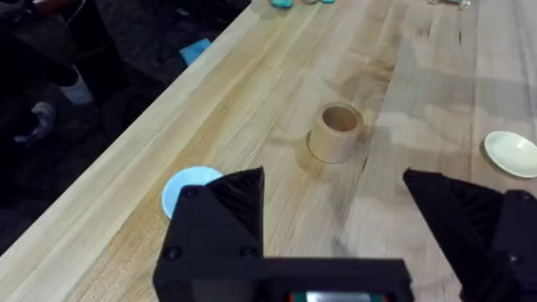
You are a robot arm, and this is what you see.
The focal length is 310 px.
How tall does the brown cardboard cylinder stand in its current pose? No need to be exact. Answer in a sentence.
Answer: It's 57 mm tall.
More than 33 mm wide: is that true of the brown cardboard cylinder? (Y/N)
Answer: Y
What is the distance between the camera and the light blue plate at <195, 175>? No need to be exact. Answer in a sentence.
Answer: I'd estimate 377 mm.
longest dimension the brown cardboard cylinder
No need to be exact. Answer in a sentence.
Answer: I'd guess 79 mm.
